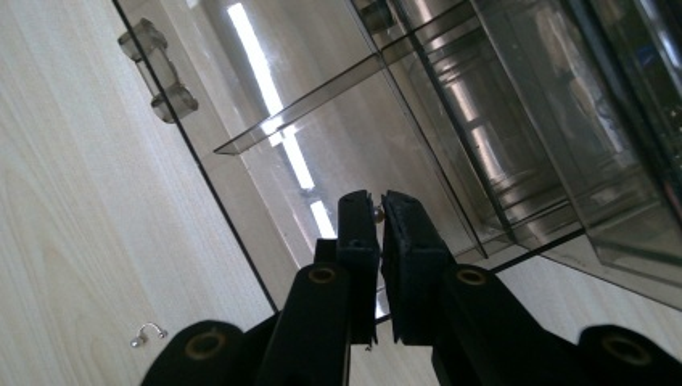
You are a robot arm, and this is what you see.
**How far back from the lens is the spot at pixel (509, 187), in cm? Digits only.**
15.7

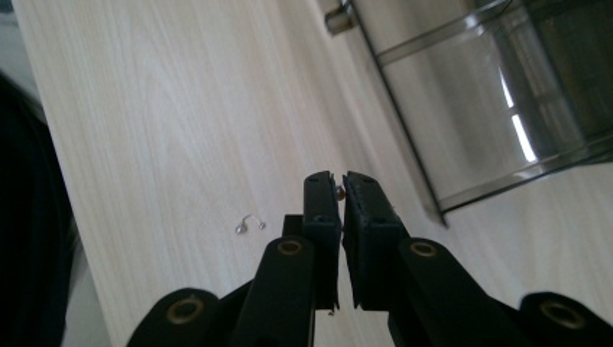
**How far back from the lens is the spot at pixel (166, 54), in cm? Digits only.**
18.9

